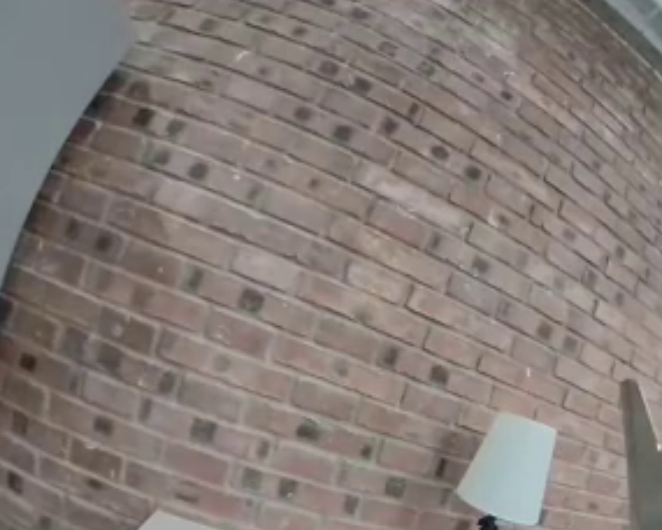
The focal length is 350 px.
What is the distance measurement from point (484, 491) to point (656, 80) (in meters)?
1.403

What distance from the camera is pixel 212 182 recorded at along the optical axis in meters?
0.677

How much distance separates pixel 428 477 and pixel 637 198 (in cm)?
91.8

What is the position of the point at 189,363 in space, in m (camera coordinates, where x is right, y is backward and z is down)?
(-0.248, -0.606, 0.155)

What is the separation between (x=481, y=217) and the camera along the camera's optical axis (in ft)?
2.262

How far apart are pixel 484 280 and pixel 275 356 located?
424 millimetres

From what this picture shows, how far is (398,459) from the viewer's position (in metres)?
0.576

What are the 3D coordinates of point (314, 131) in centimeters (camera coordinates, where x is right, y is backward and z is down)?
(-3.8, -70.7, -25.3)

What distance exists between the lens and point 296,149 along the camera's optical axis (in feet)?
2.285

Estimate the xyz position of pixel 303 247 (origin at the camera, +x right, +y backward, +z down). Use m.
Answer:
(-0.049, -0.657, -0.031)

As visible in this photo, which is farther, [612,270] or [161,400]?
[612,270]

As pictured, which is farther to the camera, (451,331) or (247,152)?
(247,152)

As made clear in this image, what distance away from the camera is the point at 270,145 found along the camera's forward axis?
0.697 m

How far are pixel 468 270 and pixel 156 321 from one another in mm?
574

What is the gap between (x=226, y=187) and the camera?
2.217 ft

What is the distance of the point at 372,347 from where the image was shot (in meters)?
0.622

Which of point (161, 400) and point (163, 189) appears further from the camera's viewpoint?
point (163, 189)

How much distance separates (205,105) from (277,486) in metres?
0.712

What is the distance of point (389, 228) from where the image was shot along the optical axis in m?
0.672

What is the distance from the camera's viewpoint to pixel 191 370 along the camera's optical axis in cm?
60.4

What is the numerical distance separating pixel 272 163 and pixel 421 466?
2.066 feet
